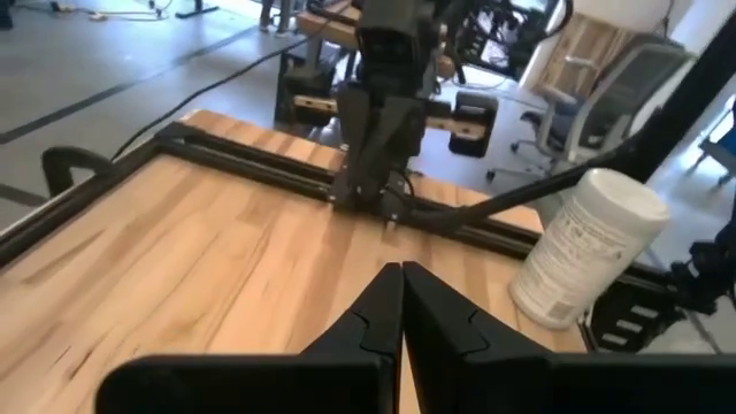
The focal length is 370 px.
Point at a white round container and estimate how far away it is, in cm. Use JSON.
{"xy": [612, 219], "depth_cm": 43.1}
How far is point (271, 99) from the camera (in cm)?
290.1
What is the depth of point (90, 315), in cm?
38.9
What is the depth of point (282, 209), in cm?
60.1
